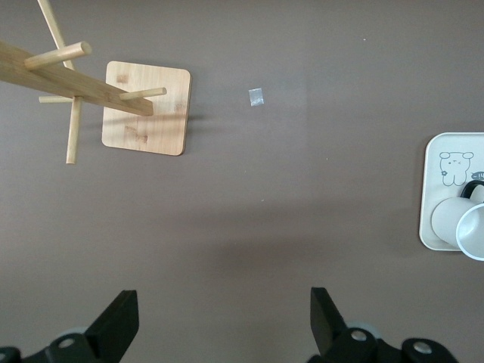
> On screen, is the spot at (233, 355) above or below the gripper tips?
below
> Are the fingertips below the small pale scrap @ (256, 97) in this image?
yes
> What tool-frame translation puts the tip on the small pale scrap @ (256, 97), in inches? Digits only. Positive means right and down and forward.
[1.3, -7.5, 15.7]
